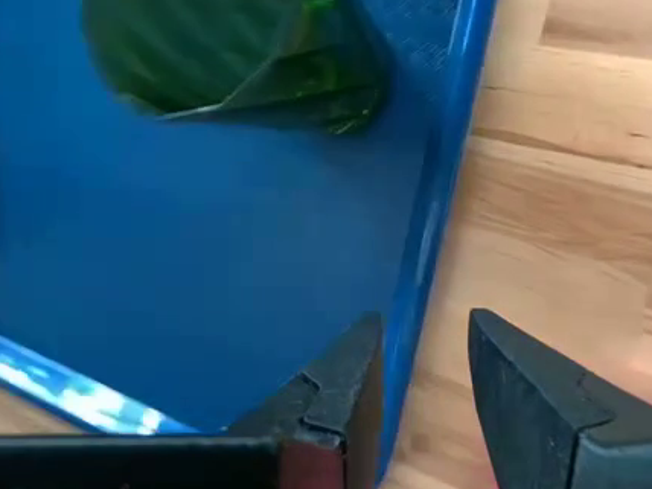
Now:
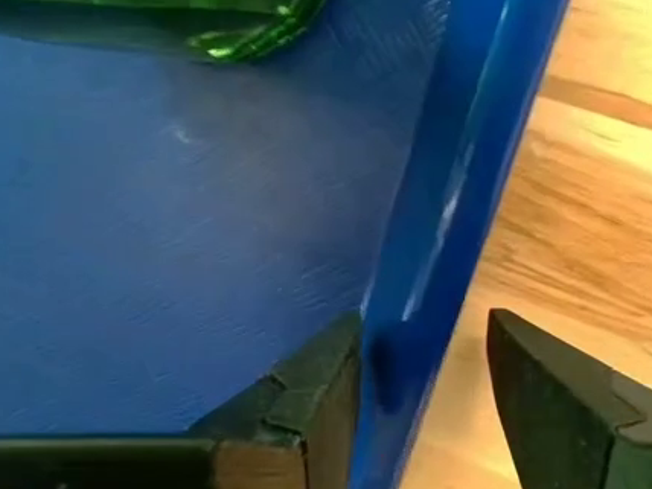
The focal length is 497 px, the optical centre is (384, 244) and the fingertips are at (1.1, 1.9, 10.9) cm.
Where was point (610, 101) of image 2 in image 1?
[505, 135]
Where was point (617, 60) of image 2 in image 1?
[505, 117]
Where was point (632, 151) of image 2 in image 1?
[519, 156]
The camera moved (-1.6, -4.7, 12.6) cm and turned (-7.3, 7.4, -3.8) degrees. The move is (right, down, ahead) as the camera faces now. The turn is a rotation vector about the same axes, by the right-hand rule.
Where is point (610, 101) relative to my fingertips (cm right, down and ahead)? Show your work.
In image 1: (505, 135)
Lens distortion: small
Corrected for the turn = (505, 135) rotated by (7.3, -7.4, 3.8) degrees = (451, 76)
Shift in x = 451 − 610 = -159 px
Pixels from centre = 451 − 384 = 67 px
Depth = (focal length × move right − pixels from centre × move ahead) / shift = (497 × (-1.6) − 67 × 12.6) / (-159) = (-795.2 − 844.2) / (-159) = -1639.4 / (-159) = 10.3 cm
Right of the camera = (x − centre x) × depth / focal length = (610 − 384) × 10.3 / 497 = 4.7 cm
Down from the camera = (y − centre y) × depth / focal length = (101 − 244) × 10.3 / 497 = -3.0 cm
Offset = (right, down, depth) − fingertips = (4.7, -3.0, 10.3) − (1.1, 1.9, 10.9) = (3.6, -4.9, -0.6) cm
If I closed now, would that point be between the fingertips? no
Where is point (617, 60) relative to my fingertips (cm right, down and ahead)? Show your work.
In image 1: (505, 117)
Lens distortion: small
Corrected for the turn = (505, 117) rotated by (7.3, -7.4, 3.8) degrees = (452, 57)
Shift in x = 452 − 617 = -165 px
Pixels from centre = 452 − 384 = 68 px
Depth = (focal length × move right − pixels from centre × move ahead) / shift = (497 × (-1.6) − 68 × 12.6) / (-165) = (-795.2 − 856.8) / (-165) = -1652 / (-165) = 10.0 cm
Right of the camera = (x − centre x) × depth / focal length = (617 − 384) × 10.0 / 497 = 4.7 cm
Down from the camera = (y − centre y) × depth / focal length = (60 − 244) × 10.0 / 497 = -3.7 cm
Offset = (right, down, depth) − fingertips = (4.7, -3.7, 10.0) − (1.1, 1.9, 10.9) = (3.6, -5.6, -0.9) cm
If I closed now, would that point be between the fingertips? no
